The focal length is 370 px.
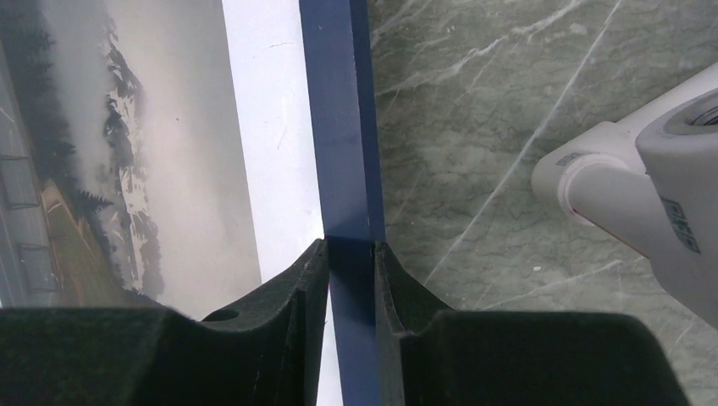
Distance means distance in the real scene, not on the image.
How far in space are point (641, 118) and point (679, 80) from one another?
41 millimetres

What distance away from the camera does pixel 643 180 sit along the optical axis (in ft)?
0.40

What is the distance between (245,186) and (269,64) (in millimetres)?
70

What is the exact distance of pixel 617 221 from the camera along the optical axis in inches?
4.77

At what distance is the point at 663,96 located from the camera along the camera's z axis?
18.3cm

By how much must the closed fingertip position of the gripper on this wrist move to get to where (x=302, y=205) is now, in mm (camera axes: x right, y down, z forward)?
(-31, -16, 64)

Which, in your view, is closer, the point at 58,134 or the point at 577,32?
the point at 577,32

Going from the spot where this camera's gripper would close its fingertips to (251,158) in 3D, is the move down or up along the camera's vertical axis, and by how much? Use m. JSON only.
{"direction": "up", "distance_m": 0.043}

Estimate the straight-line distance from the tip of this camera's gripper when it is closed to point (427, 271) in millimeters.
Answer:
97

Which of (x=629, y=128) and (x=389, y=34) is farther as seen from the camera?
(x=389, y=34)

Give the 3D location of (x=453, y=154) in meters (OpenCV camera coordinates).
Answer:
(0.052, -0.028, 0.216)

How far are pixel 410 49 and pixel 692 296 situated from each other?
17.5cm

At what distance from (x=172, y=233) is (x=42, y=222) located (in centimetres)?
9.3

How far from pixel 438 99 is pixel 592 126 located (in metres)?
0.09

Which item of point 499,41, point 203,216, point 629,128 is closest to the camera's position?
point 629,128

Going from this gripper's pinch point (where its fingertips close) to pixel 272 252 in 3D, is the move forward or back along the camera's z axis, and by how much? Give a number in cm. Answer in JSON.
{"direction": "forward", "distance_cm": 7.1}

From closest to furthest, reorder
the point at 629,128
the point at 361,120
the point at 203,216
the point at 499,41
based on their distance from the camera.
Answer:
the point at 361,120
the point at 629,128
the point at 499,41
the point at 203,216

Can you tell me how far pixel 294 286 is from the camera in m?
0.10

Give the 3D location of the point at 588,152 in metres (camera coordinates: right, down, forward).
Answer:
(0.102, -0.022, 0.168)

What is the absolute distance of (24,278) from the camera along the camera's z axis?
9.83 inches

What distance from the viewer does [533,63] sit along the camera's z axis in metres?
0.20

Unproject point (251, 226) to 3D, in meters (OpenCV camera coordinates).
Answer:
(-0.068, 0.015, 0.219)

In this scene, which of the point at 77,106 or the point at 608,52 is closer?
the point at 608,52

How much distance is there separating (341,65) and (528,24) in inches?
4.94

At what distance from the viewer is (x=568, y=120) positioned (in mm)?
204

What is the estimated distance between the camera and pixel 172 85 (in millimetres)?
204

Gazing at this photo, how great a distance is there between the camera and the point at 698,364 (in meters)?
0.22
